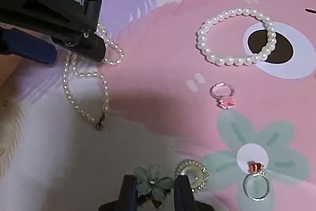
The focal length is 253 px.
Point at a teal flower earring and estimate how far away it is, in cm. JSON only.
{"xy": [154, 183], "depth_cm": 14.9}
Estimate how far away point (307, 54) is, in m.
0.19
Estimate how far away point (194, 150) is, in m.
0.16
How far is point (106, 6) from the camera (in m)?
0.25
